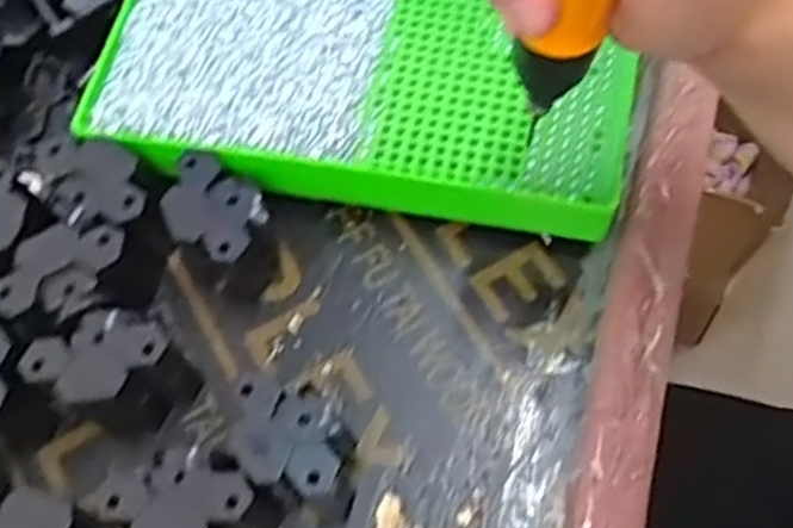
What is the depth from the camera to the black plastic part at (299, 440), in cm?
35.7
